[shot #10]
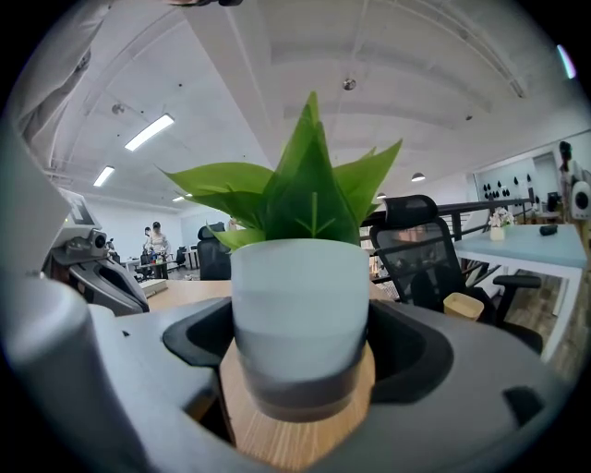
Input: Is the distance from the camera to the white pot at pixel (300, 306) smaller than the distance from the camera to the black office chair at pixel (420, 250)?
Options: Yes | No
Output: Yes
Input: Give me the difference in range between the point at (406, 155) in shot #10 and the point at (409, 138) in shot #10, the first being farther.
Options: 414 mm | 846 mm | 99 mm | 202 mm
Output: 846 mm
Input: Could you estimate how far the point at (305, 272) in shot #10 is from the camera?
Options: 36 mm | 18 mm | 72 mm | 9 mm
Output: 72 mm
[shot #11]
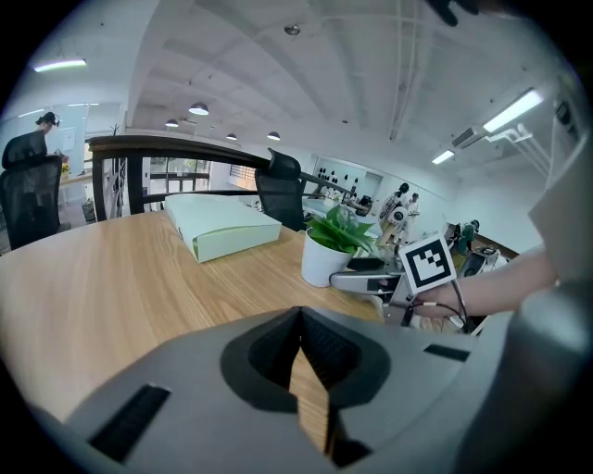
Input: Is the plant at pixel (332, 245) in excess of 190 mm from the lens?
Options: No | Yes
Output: Yes
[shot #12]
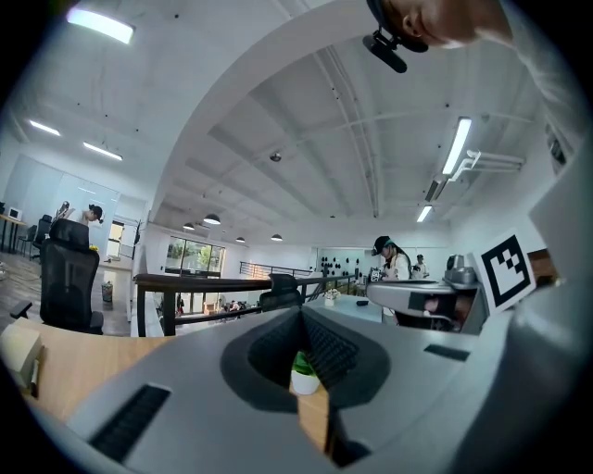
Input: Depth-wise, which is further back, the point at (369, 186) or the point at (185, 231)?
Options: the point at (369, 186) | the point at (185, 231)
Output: the point at (185, 231)
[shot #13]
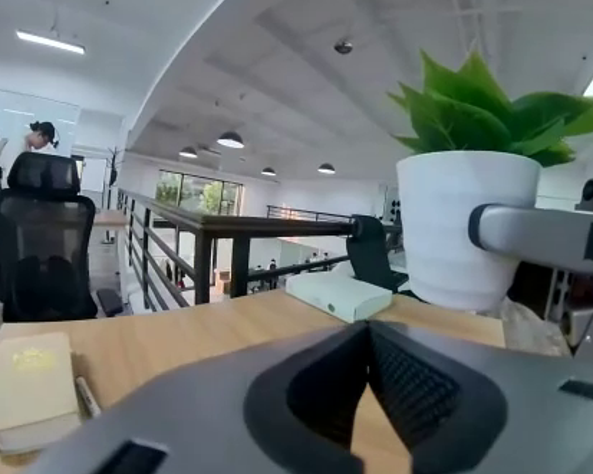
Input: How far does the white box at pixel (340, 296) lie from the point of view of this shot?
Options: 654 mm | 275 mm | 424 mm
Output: 654 mm
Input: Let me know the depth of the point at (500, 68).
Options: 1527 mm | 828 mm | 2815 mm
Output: 1527 mm
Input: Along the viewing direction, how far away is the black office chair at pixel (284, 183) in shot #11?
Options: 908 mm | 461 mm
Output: 908 mm
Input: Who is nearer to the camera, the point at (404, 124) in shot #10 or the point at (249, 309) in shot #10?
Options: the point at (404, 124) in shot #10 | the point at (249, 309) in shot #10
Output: the point at (249, 309) in shot #10
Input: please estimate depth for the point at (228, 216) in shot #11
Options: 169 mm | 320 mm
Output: 320 mm
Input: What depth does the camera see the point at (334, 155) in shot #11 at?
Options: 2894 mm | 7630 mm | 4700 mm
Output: 4700 mm
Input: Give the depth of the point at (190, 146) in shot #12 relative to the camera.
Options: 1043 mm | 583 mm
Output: 1043 mm
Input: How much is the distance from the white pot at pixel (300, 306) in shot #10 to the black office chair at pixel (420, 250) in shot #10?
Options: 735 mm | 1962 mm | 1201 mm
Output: 735 mm
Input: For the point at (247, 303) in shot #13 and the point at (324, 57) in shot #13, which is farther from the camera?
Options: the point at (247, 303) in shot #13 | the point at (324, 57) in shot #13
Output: the point at (324, 57) in shot #13
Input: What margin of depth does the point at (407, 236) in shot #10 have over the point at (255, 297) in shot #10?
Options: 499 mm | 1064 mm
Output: 499 mm
